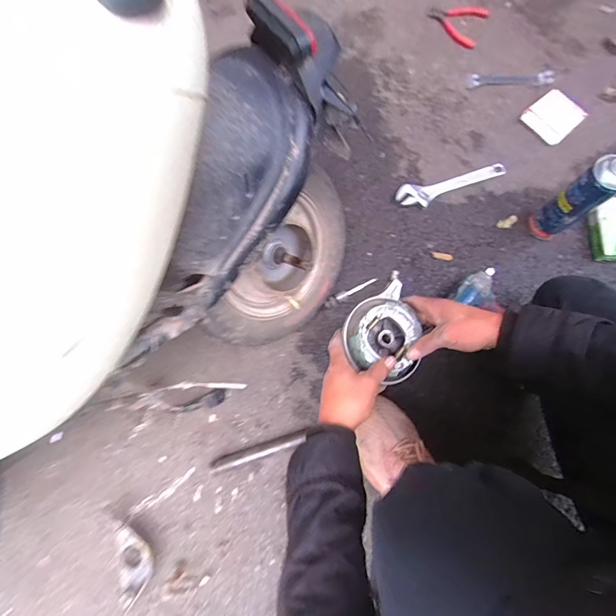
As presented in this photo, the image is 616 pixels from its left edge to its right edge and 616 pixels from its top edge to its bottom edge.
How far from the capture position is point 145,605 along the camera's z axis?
2.097ft

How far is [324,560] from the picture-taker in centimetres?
32.3

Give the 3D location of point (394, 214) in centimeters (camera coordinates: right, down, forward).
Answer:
(19.4, -20.9, 80.8)

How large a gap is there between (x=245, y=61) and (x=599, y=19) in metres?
0.95

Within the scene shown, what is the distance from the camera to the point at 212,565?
2.144 feet

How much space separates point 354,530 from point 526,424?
18.94 inches

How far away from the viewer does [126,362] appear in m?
0.48

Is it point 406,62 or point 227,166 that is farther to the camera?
point 406,62

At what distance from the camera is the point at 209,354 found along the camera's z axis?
743 mm

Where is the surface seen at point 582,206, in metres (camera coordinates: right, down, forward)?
(0.479, -0.178, 0.630)

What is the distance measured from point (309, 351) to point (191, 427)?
27.6cm

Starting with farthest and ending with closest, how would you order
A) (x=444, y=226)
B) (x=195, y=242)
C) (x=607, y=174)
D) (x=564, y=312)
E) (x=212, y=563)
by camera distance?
(x=444, y=226) → (x=212, y=563) → (x=607, y=174) → (x=564, y=312) → (x=195, y=242)

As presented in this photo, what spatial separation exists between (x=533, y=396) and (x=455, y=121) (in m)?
0.64

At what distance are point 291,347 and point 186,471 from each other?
12.24 inches

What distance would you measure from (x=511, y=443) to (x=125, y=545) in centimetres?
73.8

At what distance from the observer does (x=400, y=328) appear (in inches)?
21.49

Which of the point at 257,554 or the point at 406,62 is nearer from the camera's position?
the point at 257,554

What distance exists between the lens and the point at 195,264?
0.43m

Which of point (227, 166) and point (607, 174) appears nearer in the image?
point (227, 166)

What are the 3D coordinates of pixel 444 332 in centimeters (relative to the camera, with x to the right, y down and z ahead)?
(18.4, 3.3, 48.5)

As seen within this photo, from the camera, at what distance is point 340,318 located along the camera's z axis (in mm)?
746

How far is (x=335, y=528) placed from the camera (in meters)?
0.34

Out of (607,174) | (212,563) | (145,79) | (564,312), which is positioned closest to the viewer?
(145,79)
